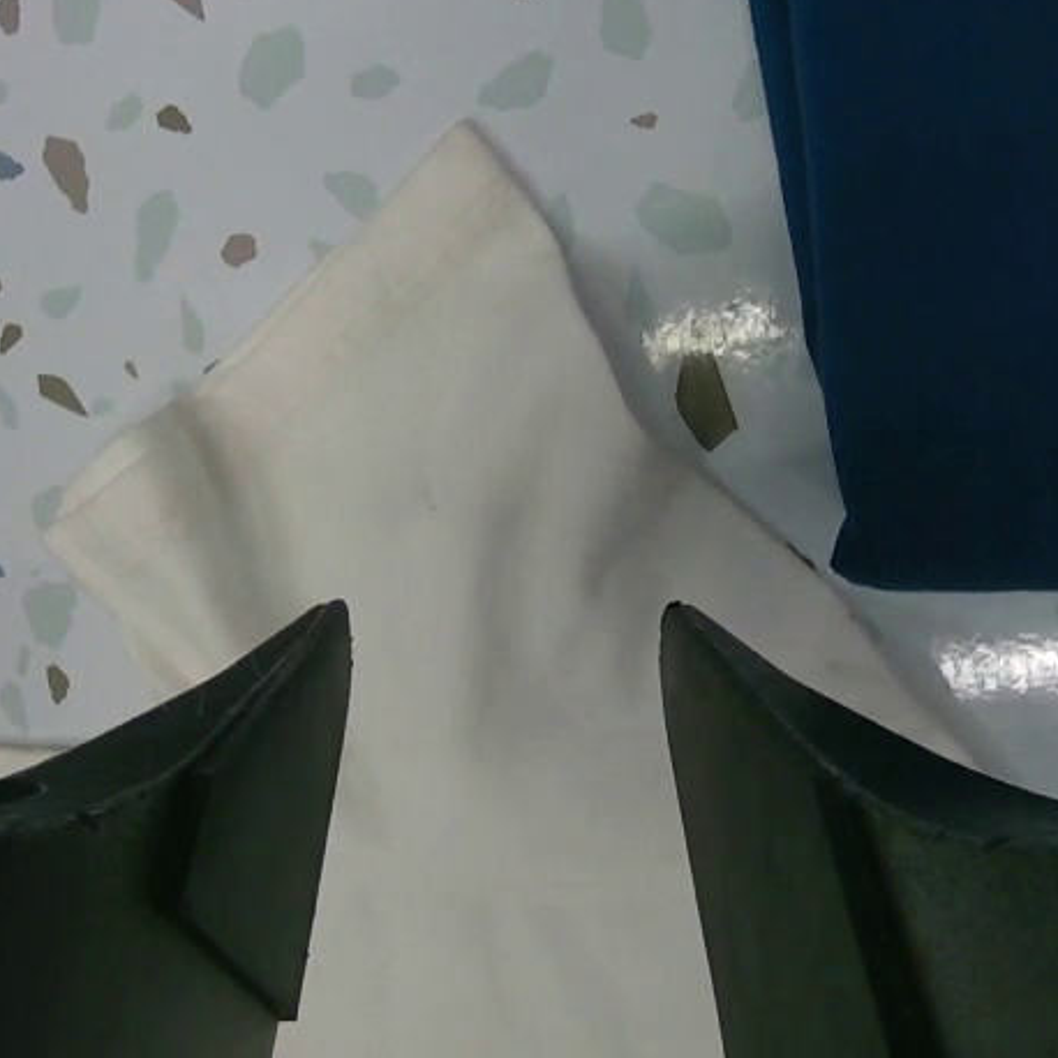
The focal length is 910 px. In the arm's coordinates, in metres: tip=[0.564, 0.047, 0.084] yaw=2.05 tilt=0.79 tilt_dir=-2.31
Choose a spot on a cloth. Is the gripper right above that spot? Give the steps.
Cloth: pixel (1003, 123)
Going straight down, the gripper lands at: (597, 556)
Gap right in the picture ≈ 0.074 m
Gap up in the picture ≈ 0.080 m
Picture right, in the arm's axes = (cos(yaw), sin(yaw)) = (cos(2.05), sin(2.05)) = (-0.461, 0.887)
Picture up, in the arm's axes = (-sin(yaw), cos(yaw)) = (-0.887, -0.461)
Move = gap right × picture right + gap up × picture up = 0.074 × (-0.461, 0.887) + 0.080 × (-0.887, -0.461) = (-0.105, 0.029) m
New position = tip + move = (0.564, 0.047) + (-0.105, 0.029) = (0.459, 0.076) m
Length of the move = √((-0.105)² + 0.029²) = 0.109 m
Lined up (within 0.02 m)? 0.109 ≥ 0.02, so no
